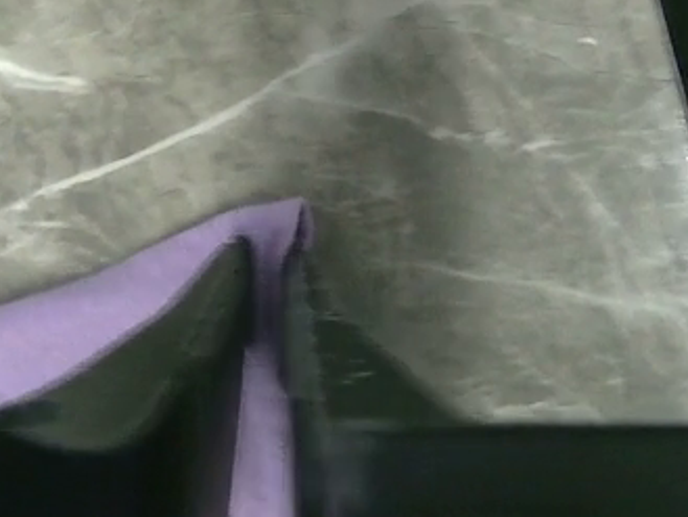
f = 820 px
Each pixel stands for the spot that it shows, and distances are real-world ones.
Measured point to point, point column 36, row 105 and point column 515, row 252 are 3.8 inches apart.
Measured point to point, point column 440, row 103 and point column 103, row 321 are 3.2 inches apart.
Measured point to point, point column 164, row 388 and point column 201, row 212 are 3.0 inches apart.
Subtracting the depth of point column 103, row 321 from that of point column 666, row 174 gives -1.1 inches.
